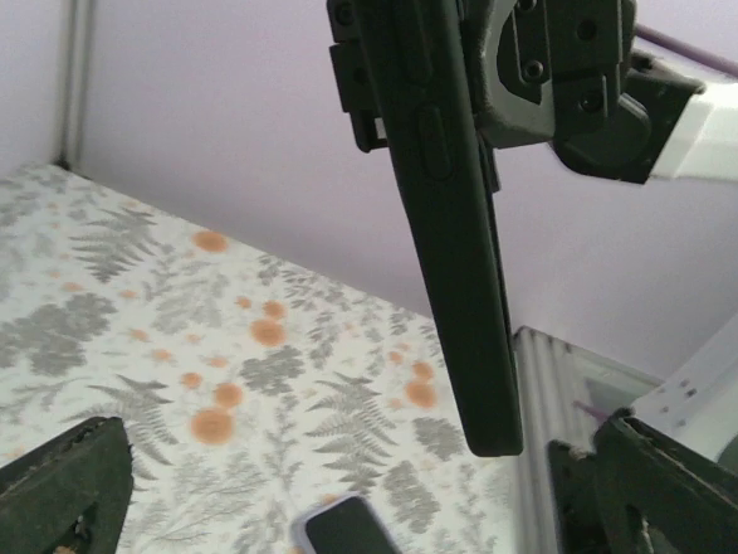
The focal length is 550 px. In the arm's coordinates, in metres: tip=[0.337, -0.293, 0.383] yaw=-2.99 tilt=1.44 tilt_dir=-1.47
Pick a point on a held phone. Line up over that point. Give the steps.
Held phone: at (448, 202)
Spot straight below the gripper: below the image
Error right in the image ≈ -0.002 m
Error up in the image ≈ 0.011 m
Image right, in the arm's axes = (cos(yaw), sin(yaw)) = (cos(-2.99), sin(-2.99)) = (-0.989, -0.151)
Image up, in the arm's axes = (-sin(yaw), cos(yaw)) = (0.151, -0.989)
Move = error right × image right + error up × image up = -0.002 × (-0.989, -0.151) + 0.011 × (0.151, -0.989) = (0.004, -0.011) m
Goal = tip + move = (0.337, -0.293) + (0.004, -0.011) = (0.341, -0.304) m
Length of the move = √(0.004² + (-0.011)²) = 0.012 m
Lined up before the move (within 0.02 m)? 0.012 < 0.02, so yes
